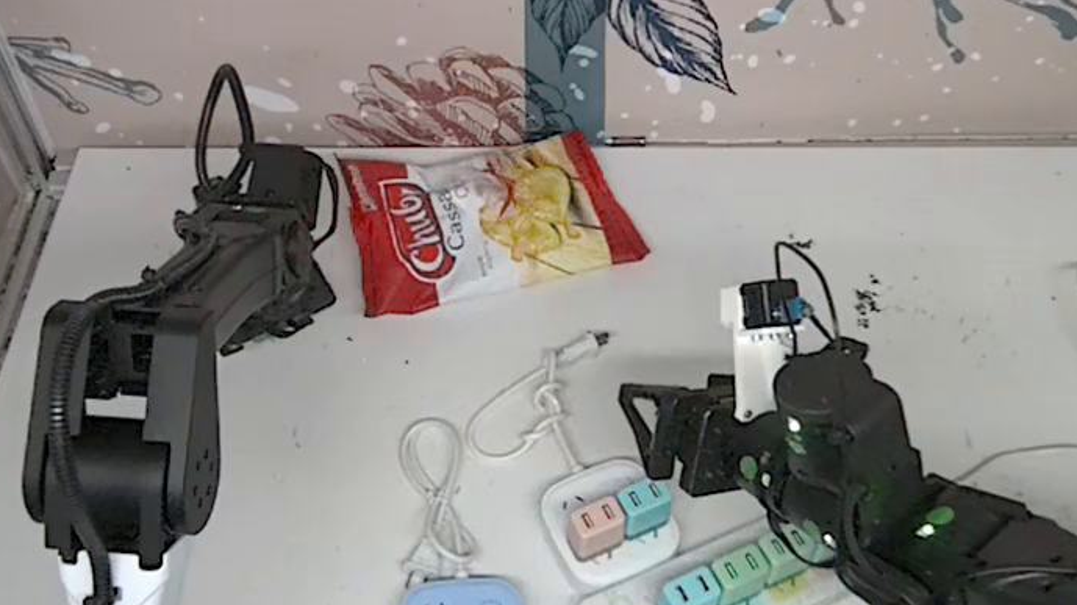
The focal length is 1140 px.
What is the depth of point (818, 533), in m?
0.685
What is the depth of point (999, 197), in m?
1.193
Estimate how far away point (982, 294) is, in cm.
111.4
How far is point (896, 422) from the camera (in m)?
0.639
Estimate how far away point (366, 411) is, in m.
1.034
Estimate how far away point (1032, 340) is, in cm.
106.7
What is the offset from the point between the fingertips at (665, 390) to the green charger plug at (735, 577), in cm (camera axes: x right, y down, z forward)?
5.3, 14.0, 0.2
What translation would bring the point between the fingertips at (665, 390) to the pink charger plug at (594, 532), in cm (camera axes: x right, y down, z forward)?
-5.1, 11.3, 2.8
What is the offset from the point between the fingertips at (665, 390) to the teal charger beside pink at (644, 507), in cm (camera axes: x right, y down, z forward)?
-1.1, 9.6, 3.9
